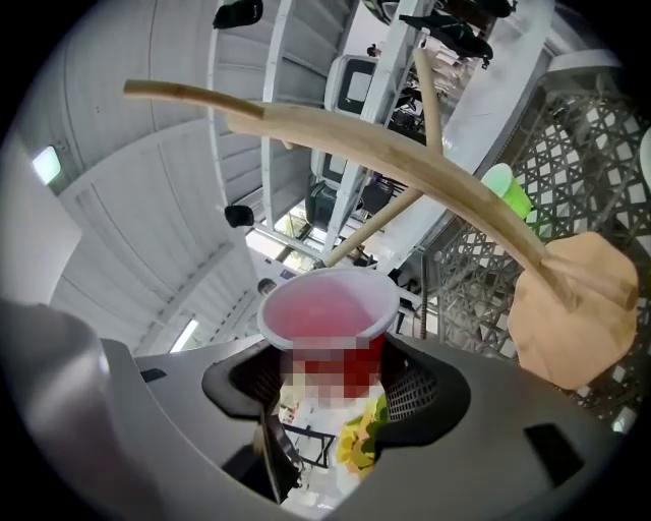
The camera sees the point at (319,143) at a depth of 7 centimetres.
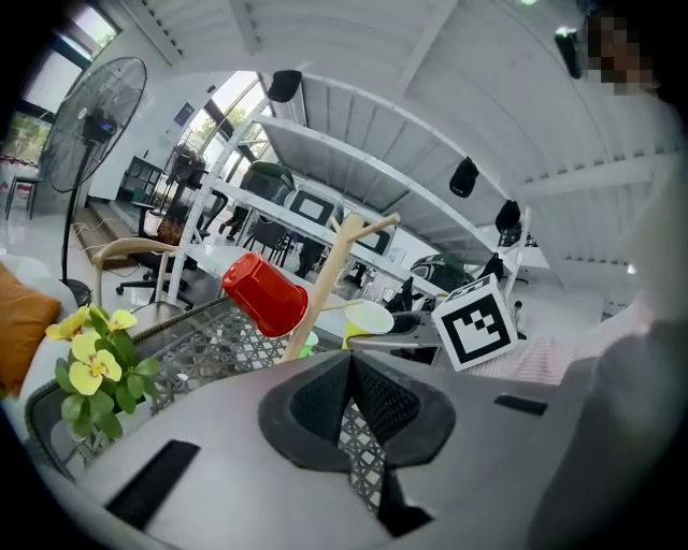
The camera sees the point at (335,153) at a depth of 74 centimetres.
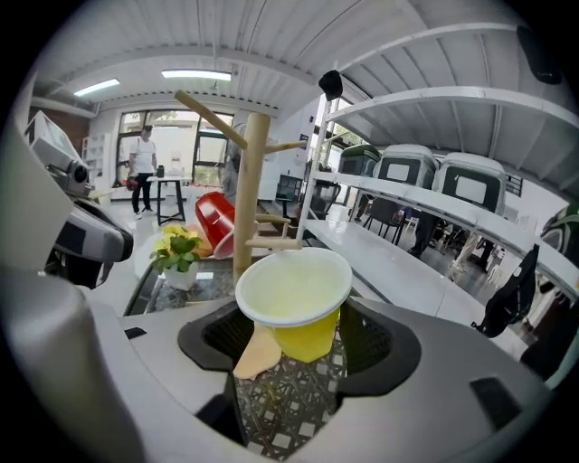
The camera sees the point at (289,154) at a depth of 376 centimetres.
